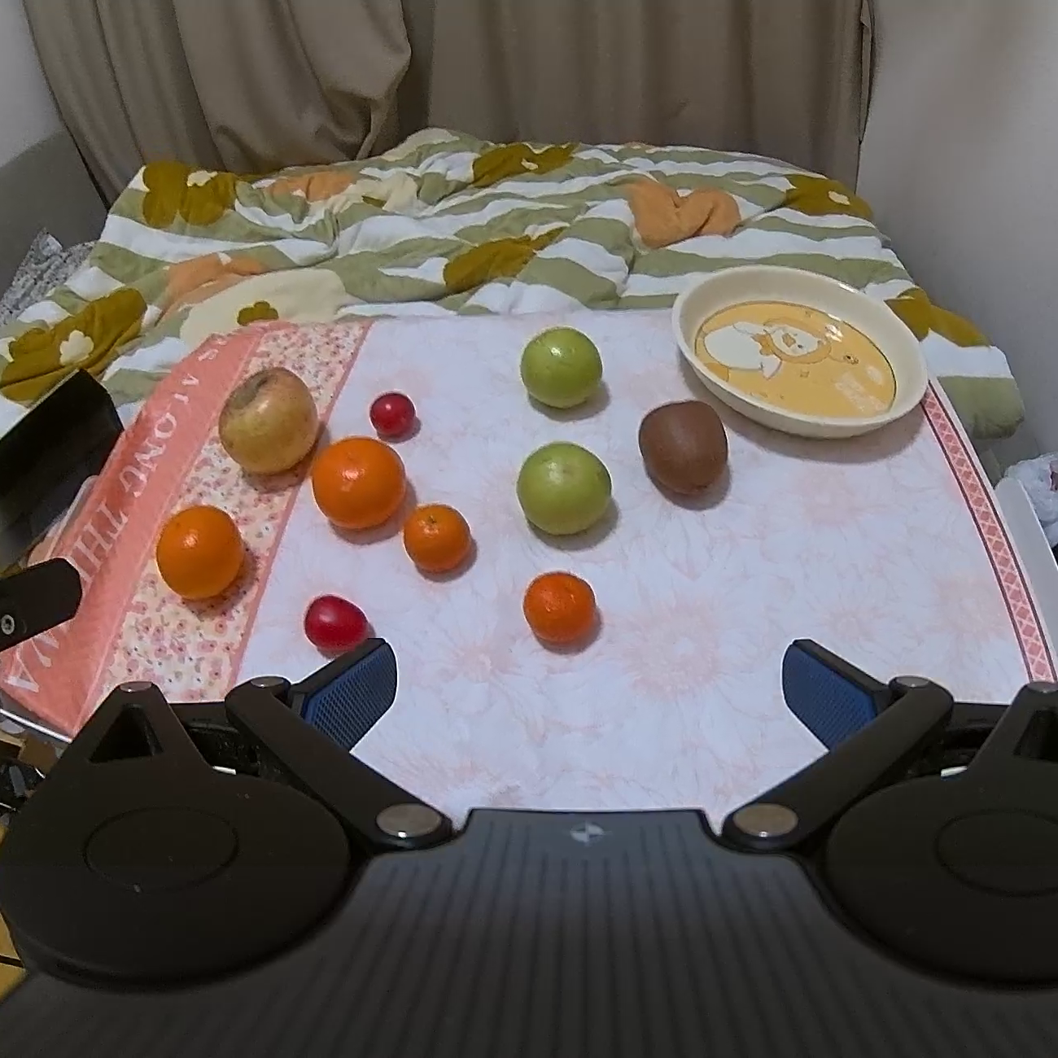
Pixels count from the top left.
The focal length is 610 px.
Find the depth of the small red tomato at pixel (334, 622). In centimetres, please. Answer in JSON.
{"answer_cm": 29.4}
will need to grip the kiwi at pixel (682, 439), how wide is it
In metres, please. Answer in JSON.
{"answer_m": 0.051}
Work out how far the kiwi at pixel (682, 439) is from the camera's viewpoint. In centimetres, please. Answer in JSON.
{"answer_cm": 35.3}
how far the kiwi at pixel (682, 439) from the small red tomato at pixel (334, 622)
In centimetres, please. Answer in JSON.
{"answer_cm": 22.1}
